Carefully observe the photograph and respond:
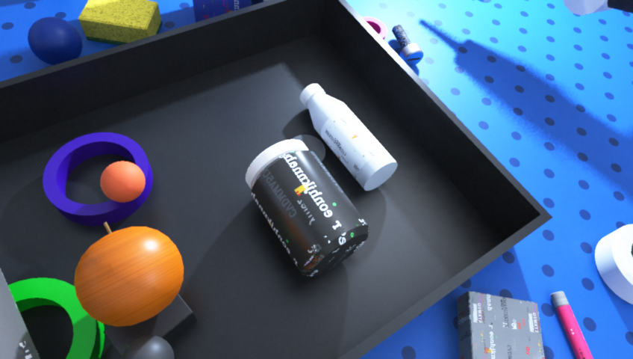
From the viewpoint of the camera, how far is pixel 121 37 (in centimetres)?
55.4

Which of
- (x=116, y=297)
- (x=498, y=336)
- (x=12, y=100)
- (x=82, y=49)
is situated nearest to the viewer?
(x=116, y=297)

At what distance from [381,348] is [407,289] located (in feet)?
0.212

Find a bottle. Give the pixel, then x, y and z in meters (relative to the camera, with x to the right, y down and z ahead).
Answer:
[348,138], at (0.036, -0.045, 0.475)

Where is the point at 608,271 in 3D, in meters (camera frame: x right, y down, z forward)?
(0.319, 0.100, 0.466)

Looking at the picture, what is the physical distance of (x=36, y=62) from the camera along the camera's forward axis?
1.756 feet

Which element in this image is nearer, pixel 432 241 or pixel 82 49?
pixel 432 241

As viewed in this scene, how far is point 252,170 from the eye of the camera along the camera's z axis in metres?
0.423

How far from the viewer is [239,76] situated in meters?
0.561

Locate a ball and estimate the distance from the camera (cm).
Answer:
(122, 182), 39.7 cm

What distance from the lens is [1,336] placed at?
295 mm

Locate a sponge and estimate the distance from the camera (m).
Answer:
(120, 20), 0.540 m

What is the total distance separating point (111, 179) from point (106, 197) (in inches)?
2.66

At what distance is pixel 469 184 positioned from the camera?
1.614 ft

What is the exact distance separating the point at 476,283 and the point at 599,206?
210 millimetres

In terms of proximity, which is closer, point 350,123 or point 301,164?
point 301,164

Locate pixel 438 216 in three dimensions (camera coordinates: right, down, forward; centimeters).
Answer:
(14.0, 4.2, 49.1)

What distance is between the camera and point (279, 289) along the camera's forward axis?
425 mm

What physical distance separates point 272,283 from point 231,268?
0.044 meters

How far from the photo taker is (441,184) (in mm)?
514
